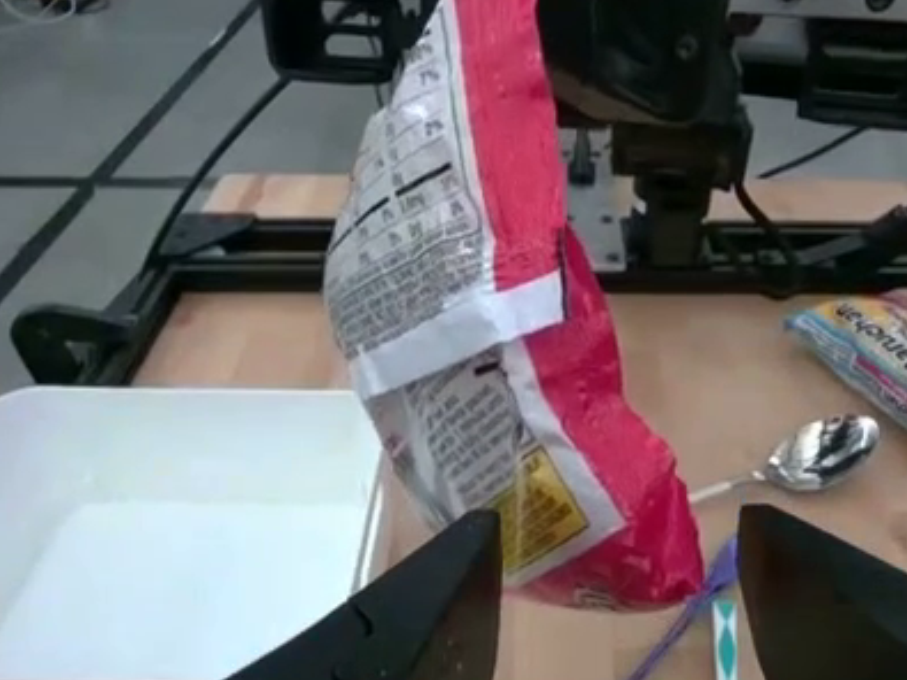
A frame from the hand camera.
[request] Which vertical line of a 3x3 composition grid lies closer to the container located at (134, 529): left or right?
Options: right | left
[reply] left
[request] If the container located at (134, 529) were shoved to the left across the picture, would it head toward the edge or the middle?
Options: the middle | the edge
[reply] the edge
